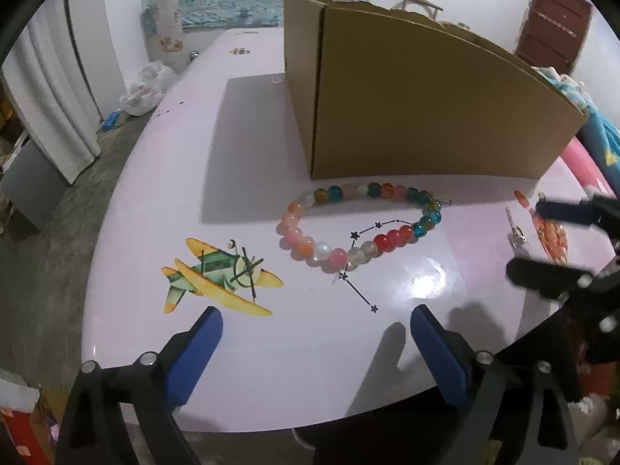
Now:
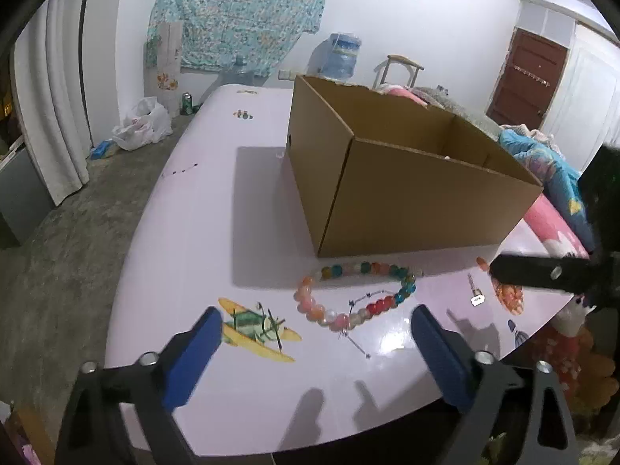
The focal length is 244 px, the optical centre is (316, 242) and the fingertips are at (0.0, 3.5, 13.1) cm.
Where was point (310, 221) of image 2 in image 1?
[302, 138]
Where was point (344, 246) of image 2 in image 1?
[343, 163]
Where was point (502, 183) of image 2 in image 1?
[542, 94]
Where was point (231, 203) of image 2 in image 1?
[214, 132]
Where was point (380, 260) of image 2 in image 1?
[394, 181]
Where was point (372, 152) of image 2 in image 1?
[357, 21]
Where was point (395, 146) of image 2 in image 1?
[390, 17]
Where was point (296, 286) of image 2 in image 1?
[280, 215]
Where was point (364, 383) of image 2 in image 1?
[367, 347]
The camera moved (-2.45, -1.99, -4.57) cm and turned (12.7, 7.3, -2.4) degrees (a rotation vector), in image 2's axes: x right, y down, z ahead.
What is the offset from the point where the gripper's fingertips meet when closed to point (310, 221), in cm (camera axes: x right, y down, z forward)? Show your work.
Same point in image 1: (302, 138)
Lens distortion: small
Corrected for the turn = (302, 138) rotated by (-12.7, -7.3, 2.4) degrees = (275, 195)
Parallax in x = 275 − 310 = -35 px
Pixels from centre = 275 − 316 = -41 px
Depth = (focal length × move right − pixels from centre × move ahead) ÷ parallax = (244 × (-2.45) − (-41) × (-4.57)) ÷ (-35) = (-597.8 − 187.37) ÷ (-35) = -785.17 ÷ (-35) = 22.4 cm
Right of the camera = (x − centre x) × depth ÷ focal length = (310 − 316) × 22.4 ÷ 244 = -0.6 cm
Down from the camera = (y − centre y) × depth ÷ focal length = (221 − 242) × 22.4 ÷ 244 = -1.9 cm
Offset = (right, down, depth) − fingertips = (-0.6, -1.9, 22.4) − (0.0, 3.5, 13.1) = (-0.6, -5.4, 9.3) cm
If I closed now, would that point be between the fingertips? no
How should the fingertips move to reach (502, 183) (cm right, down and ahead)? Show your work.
Same point in image 1: (542, 94)
Lens distortion: too large to triangulate
Depth ≈ 18.3 cm
Right of the camera ≈ 18.3 cm
Down from the camera ≈ -5.8 cm
Offset = (right, down, depth) − fingertips = (18.3, -5.8, 18.3) − (0.0, 3.5, 13.1) = (18.3, -9.3, 5.2) cm
If I closed now, would that point be between the fingertips? no
